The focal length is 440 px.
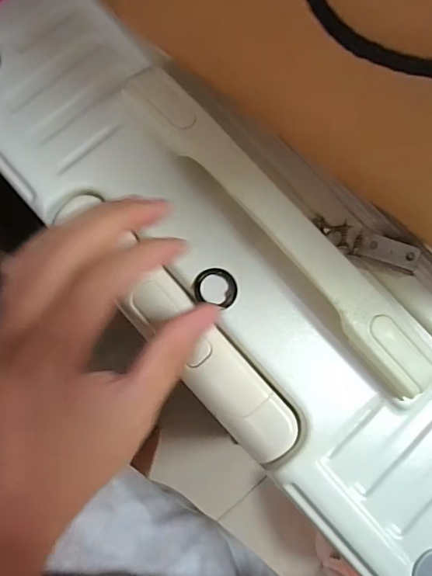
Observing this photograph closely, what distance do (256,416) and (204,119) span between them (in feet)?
0.51

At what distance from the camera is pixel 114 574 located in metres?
0.33

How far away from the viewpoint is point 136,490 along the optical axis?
1.259ft

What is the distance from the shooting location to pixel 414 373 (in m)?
0.21

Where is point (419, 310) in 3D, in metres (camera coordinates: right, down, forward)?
(0.108, 0.012, 0.236)

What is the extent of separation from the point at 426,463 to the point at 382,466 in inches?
0.95

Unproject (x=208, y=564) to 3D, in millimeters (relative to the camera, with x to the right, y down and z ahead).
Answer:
(-6, 224, 358)

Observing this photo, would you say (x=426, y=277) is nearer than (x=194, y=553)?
Yes

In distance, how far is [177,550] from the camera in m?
0.36

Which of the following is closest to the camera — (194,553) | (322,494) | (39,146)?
(322,494)

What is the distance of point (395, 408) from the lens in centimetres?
22.4

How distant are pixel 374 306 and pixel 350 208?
0.187 feet

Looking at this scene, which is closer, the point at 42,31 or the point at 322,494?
the point at 322,494

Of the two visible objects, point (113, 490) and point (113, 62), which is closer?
point (113, 62)

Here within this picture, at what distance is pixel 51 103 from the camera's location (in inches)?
9.72

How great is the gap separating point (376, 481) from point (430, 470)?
0.03 metres

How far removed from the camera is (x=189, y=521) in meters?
0.39

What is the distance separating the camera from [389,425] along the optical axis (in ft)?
0.73

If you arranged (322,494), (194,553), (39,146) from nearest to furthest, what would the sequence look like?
(322,494)
(39,146)
(194,553)

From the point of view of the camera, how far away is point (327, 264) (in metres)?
0.21

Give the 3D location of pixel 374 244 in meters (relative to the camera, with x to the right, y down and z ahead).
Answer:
(0.083, -0.023, 0.233)

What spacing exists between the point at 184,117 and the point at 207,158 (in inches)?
1.03

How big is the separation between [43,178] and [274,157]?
0.413ft
